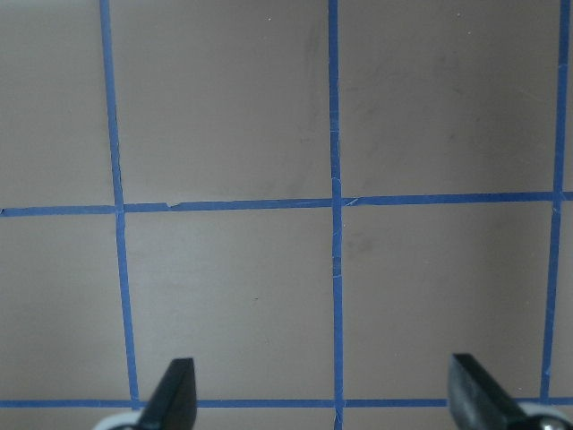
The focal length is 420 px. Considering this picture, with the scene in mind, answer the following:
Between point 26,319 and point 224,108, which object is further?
point 26,319

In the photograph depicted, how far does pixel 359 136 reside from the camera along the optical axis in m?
0.447

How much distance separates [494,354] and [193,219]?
0.375 meters

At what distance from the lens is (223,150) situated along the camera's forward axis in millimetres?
456

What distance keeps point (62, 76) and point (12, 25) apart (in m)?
0.076

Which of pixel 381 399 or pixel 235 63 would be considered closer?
pixel 235 63

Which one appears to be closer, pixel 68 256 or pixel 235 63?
pixel 235 63

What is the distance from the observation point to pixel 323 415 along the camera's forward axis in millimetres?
494

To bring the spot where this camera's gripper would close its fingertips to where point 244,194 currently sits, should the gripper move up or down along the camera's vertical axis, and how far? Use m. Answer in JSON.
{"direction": "up", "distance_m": 0.080}

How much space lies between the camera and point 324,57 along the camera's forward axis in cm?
43.8

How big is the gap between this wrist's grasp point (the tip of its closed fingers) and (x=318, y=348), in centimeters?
33.8

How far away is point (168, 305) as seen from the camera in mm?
485

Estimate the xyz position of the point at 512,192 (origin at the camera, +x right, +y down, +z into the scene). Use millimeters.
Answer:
(241, -25, 448)

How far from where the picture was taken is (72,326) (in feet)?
1.622

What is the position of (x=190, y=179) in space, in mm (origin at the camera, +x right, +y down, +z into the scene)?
(-109, -39, 463)

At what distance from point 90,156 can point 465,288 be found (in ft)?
1.454

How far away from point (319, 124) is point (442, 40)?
15.2 centimetres

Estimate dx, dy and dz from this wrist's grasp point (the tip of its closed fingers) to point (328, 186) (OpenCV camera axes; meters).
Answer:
(0.032, -0.089, 0.296)

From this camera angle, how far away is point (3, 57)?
454 millimetres

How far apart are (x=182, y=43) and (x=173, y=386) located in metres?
0.403

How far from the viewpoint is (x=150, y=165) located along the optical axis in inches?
18.21

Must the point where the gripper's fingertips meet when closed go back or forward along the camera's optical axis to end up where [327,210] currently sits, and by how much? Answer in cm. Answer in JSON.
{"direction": "forward", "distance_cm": 30.0}

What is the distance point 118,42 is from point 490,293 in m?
0.490

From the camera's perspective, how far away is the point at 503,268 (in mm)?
460

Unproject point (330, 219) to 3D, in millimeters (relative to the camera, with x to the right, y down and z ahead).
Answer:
(47, 4, 461)
